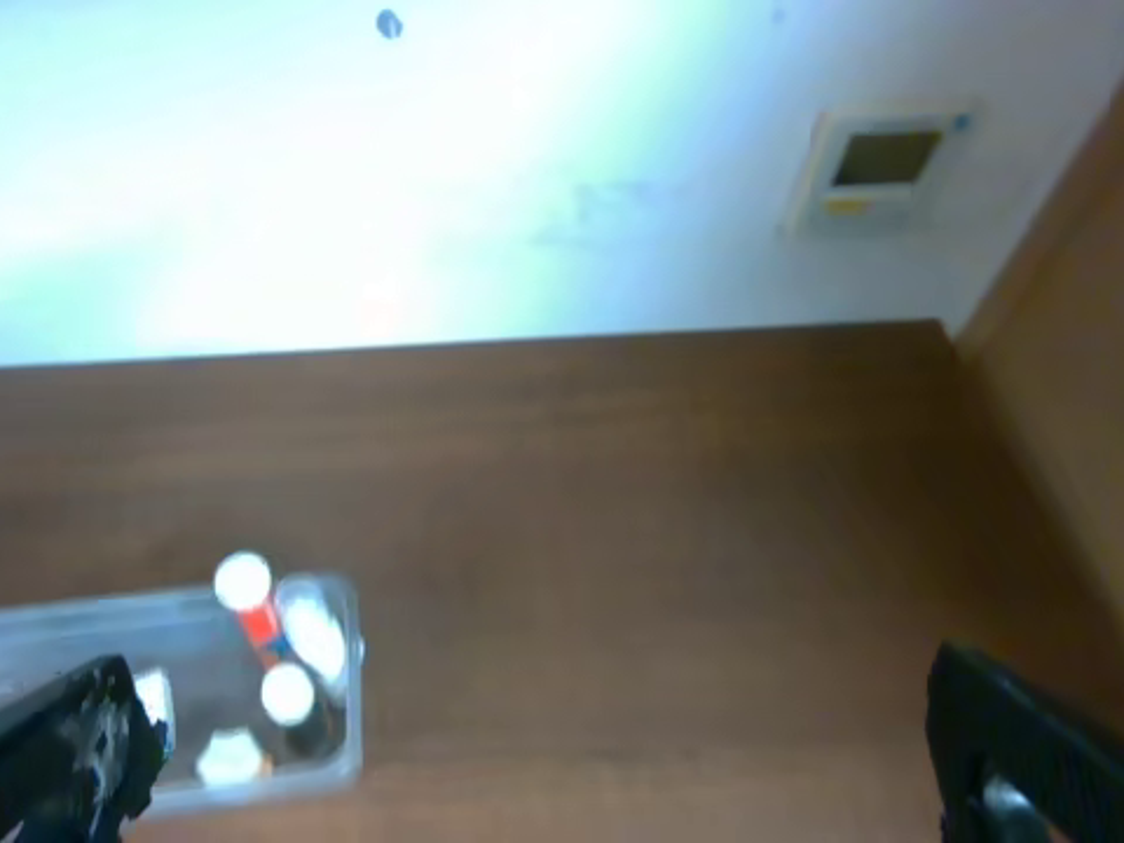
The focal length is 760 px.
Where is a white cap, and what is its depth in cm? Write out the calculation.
Location: (242, 577)
Edge pixels: (242, 551), (242, 610)
Span in pixels = 610 - 551 = 59 px
Actual span ≈ 3.8 cm
Depth = focal length · actual span / span in pixels = 760 · 3.8 / 59 = 48.9 cm
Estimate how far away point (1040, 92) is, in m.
0.608
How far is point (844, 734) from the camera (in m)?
0.575
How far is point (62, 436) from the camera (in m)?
0.719
